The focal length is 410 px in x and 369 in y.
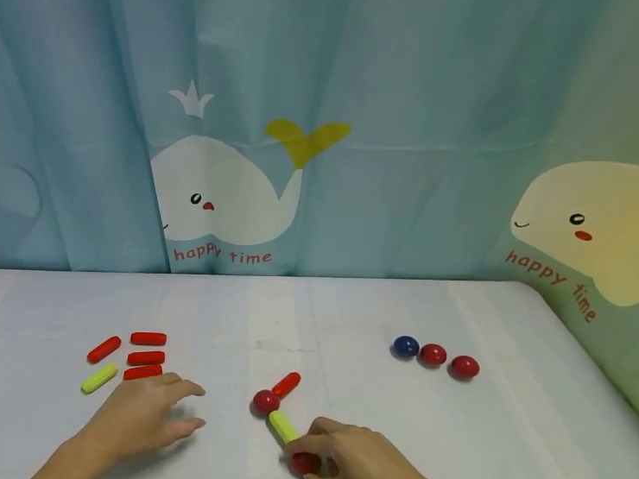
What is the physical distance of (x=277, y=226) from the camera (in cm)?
66.8

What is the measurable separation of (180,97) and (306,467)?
1.657ft

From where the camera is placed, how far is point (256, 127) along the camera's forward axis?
0.521 meters

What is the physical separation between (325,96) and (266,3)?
0.446 feet

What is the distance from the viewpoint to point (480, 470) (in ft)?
1.747

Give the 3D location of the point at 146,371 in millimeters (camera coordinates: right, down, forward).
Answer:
(-237, 205, 529)

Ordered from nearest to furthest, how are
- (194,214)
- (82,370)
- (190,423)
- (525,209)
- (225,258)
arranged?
(190,423) < (82,370) < (194,214) < (225,258) < (525,209)

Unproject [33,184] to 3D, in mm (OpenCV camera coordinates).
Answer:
(-424, -95, 542)

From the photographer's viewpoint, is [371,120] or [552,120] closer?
[371,120]

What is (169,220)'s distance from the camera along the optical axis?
60.7 centimetres

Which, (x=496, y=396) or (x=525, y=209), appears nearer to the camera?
(x=496, y=396)

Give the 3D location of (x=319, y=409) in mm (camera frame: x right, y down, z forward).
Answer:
(0, 248, 545)

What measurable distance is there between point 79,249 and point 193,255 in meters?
0.201

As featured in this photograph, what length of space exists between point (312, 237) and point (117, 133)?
1.174ft

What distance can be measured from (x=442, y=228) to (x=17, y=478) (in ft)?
2.328

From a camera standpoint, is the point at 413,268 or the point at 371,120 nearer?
the point at 371,120

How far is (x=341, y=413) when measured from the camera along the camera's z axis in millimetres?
548

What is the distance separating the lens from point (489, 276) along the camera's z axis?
0.871m

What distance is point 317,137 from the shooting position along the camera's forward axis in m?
0.561

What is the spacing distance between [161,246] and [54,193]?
0.192m

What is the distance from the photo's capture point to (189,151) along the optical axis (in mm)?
534

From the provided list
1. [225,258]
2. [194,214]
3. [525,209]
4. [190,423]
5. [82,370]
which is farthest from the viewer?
[525,209]

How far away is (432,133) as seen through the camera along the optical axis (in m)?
0.578
